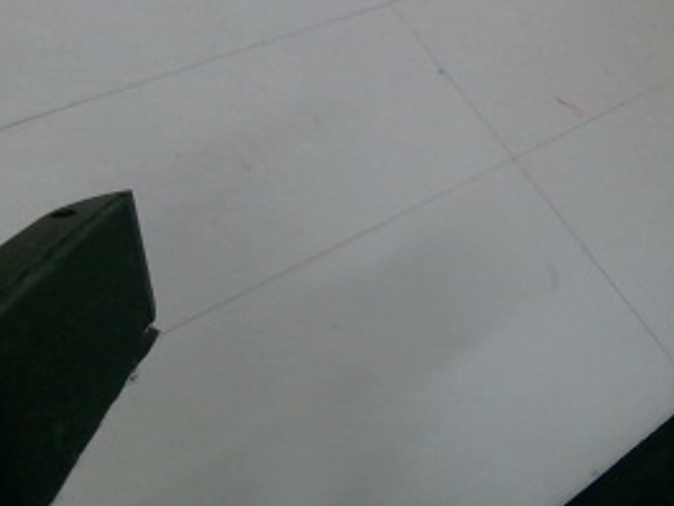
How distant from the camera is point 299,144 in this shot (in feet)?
0.687

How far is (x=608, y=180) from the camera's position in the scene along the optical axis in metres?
0.215

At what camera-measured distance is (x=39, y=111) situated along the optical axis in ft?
0.675

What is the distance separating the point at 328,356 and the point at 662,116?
7.21 inches

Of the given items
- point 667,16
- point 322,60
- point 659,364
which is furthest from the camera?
point 667,16

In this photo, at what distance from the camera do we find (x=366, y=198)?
202mm

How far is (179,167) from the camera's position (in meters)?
0.201

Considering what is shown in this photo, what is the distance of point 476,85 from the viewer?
230 mm

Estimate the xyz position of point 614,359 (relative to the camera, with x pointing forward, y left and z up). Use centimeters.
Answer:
(18.2, -9.6, -3.7)

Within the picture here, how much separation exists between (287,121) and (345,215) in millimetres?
45

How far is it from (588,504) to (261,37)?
208 mm

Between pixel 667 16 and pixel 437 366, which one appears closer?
pixel 437 366

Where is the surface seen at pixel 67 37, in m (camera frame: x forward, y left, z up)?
(0.221, 0.101, 0.081)

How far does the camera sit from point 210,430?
0.164 meters

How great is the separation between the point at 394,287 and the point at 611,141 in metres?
0.118

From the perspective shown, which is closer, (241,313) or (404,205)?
(241,313)

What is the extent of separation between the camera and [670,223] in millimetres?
209

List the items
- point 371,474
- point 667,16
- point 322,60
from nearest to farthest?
1. point 371,474
2. point 322,60
3. point 667,16

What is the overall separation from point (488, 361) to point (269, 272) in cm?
7.8

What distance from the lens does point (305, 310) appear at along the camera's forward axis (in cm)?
18.2

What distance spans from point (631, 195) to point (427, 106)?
9.0 cm

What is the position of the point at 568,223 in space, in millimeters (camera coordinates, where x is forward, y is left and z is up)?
(204, -88, 11)

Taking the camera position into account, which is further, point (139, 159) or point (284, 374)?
point (139, 159)
